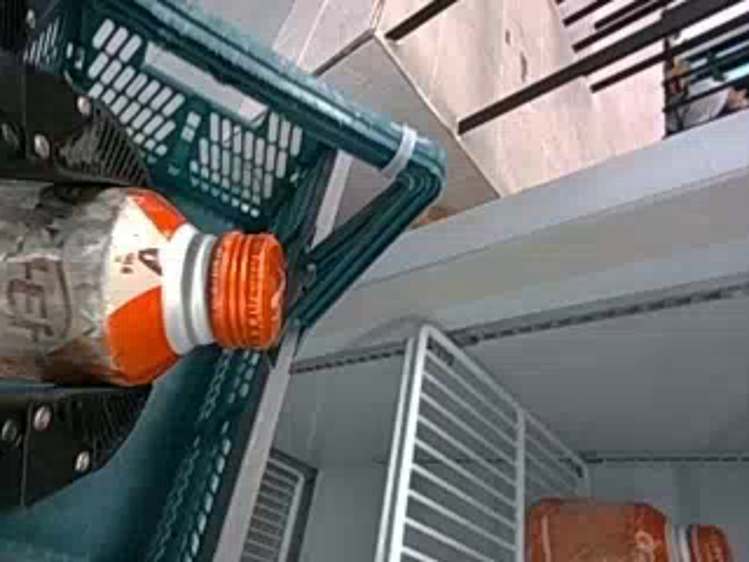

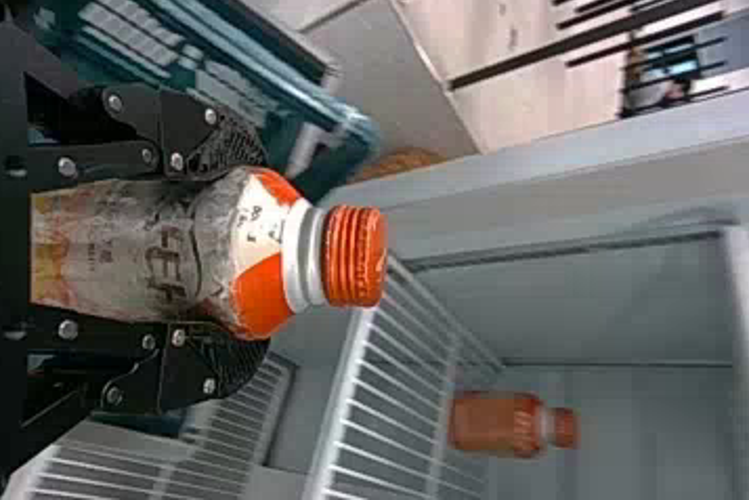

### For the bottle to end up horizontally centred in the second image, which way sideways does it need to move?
left

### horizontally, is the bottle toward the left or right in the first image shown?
right

